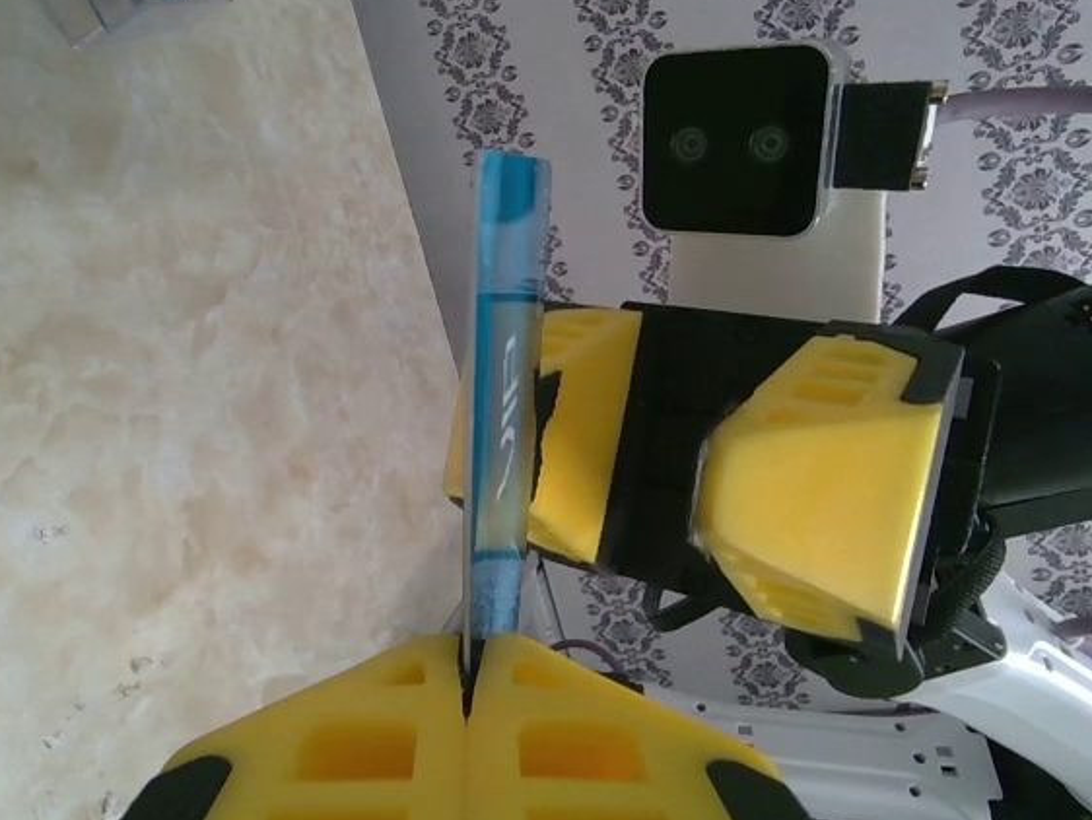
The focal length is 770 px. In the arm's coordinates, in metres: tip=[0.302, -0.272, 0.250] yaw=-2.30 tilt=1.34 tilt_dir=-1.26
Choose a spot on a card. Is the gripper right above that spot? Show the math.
Card: pixel (502, 391)
Spot straight below the gripper: left of the image
Error right in the image ≈ -0.026 m (as if seen from straight overhead; perspective puts the point's pixel right of the landing spot)
Error up in the image ≈ 0.023 m
Image right, in the arm's axes = (cos(yaw), sin(yaw)) = (cos(-2.30), sin(-2.30)) = (-0.666, -0.746)
Image up, in the arm's axes = (-sin(yaw), cos(yaw)) = (0.746, -0.666)
Move = error right × image right + error up × image up = -0.026 × (-0.666, -0.746) + 0.023 × (0.746, -0.666) = (0.034, 0.004) m
New position = tip + move = (0.302, -0.272) + (0.034, 0.004) = (0.336, -0.268) m
Distance to move = √(0.034² + 0.004²) = 0.034 m
Lined up (within 0.02 m)? 0.034 ≥ 0.02, so no
